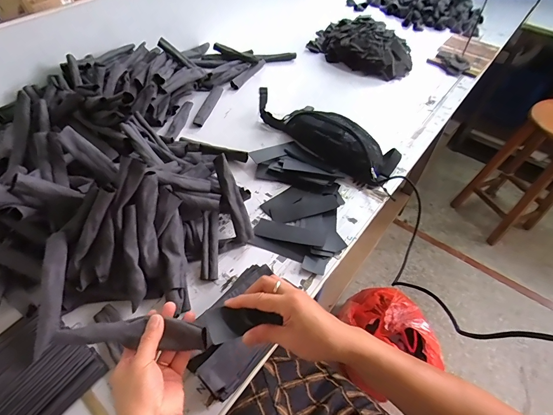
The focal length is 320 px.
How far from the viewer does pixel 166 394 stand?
13.73 inches

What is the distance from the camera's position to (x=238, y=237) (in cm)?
64.4

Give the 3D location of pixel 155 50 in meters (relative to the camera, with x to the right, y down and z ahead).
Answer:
(-0.370, -0.479, 0.979)

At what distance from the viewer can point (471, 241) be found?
1628mm

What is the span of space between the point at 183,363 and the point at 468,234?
1.673m

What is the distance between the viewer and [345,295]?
145.5 centimetres

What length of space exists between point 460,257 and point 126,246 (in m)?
1.554

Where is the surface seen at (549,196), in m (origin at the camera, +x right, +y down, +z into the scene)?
(1.434, -0.058, 1.690)

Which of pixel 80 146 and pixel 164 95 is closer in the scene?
pixel 80 146

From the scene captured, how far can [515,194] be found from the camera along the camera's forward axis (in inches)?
77.91

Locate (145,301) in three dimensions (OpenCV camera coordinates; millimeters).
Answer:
(-235, 168, 575)

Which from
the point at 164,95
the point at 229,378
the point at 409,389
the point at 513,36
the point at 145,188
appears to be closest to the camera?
the point at 409,389

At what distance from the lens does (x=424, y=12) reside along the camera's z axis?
1330 millimetres

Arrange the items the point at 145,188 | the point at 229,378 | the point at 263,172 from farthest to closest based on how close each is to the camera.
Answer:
1. the point at 263,172
2. the point at 145,188
3. the point at 229,378

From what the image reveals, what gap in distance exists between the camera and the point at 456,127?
1.941 m

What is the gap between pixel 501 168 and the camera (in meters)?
1.828

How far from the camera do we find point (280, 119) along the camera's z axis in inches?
36.37

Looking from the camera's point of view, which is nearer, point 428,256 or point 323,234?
point 323,234

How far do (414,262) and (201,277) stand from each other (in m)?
1.271

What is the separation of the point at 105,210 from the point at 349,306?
0.955 meters

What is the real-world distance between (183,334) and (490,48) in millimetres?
1447

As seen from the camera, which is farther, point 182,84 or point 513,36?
point 513,36

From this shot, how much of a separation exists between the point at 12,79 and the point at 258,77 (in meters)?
0.676
